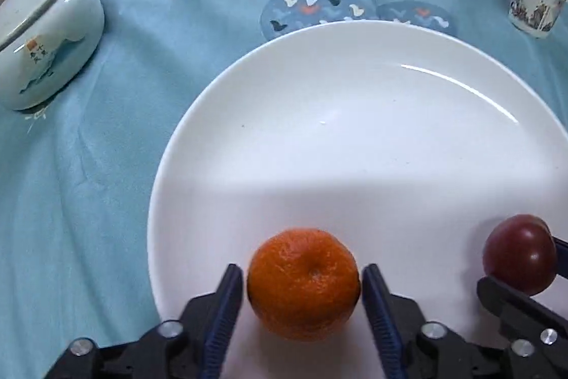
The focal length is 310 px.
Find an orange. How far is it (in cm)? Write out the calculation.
Position in the image: (304, 284)
Endpoints: (246, 284), (359, 284)
Apparent size = 359 - 246 = 113 px
True size ~ 4.2 cm
Distance = focal length * true size / apparent size = 310 * 4.2 / 113 = 11.5 cm
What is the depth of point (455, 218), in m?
0.160
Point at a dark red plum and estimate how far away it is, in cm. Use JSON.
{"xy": [520, 253], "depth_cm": 11.0}
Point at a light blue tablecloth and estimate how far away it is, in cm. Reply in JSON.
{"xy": [63, 184], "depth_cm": 16.4}
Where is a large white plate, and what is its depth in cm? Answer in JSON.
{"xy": [377, 113], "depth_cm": 18.2}
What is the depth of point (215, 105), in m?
0.157
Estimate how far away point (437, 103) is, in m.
0.183
